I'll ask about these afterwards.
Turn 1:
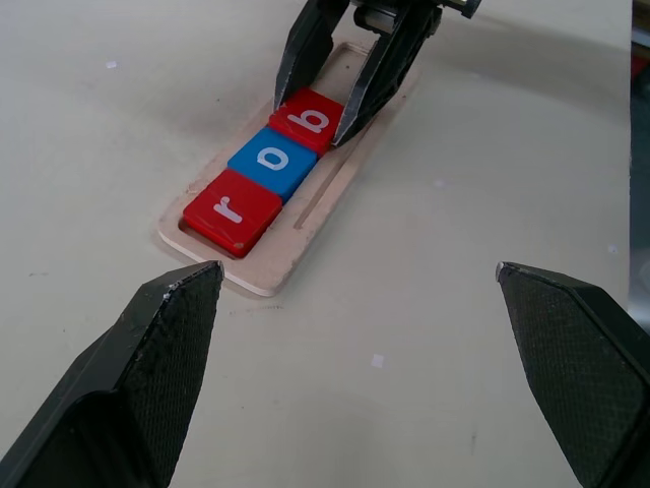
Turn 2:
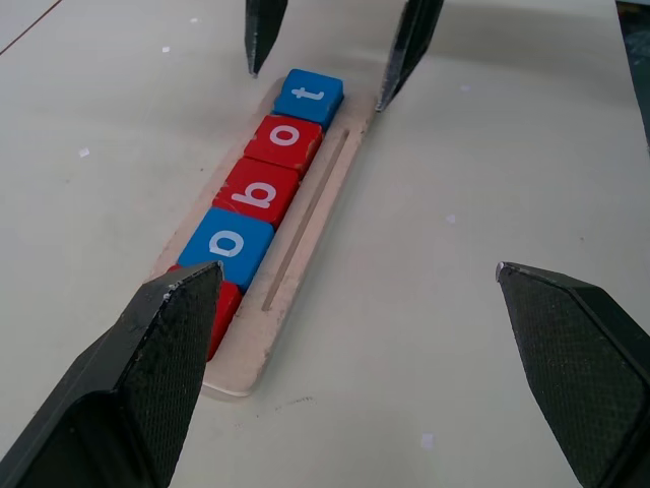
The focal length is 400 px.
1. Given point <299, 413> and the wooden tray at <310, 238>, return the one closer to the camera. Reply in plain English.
The nearer to the camera, of point <299, 413> and the wooden tray at <310, 238>, is point <299, 413>.
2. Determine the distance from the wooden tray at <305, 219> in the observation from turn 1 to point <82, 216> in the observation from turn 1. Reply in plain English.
Going straight from the wooden tray at <305, 219> in the observation from turn 1 to point <82, 216> in the observation from turn 1 covers 92 mm.
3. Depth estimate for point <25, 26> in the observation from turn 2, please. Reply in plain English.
Point <25, 26> in the observation from turn 2 is at a depth of 254 mm.
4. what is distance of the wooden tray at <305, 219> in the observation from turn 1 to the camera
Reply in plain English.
The distance between the camera and the wooden tray at <305, 219> in the observation from turn 1 comes out to 174 mm.
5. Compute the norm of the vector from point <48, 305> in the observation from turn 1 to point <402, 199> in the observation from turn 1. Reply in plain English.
In the real scene, point <48, 305> in the observation from turn 1 and point <402, 199> in the observation from turn 1 are separated by 150 mm, point to point.
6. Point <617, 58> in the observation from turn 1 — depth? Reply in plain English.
The depth of point <617, 58> in the observation from turn 1 is 274 mm.
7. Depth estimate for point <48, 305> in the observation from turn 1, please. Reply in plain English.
In camera coordinates, point <48, 305> in the observation from turn 1 has a depth of 144 mm.
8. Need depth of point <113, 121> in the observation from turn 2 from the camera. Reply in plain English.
The range from the camera to point <113, 121> in the observation from turn 2 is 209 mm.
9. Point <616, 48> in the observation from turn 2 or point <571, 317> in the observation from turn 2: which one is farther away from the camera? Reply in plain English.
When point <616, 48> in the observation from turn 2 and point <571, 317> in the observation from turn 2 are compared by camera distance, the farther is point <616, 48> in the observation from turn 2.
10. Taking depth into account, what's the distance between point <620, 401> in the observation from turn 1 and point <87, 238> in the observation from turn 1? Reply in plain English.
Straight-line distance, point <620, 401> in the observation from turn 1 to point <87, 238> in the observation from turn 1: 173 mm.
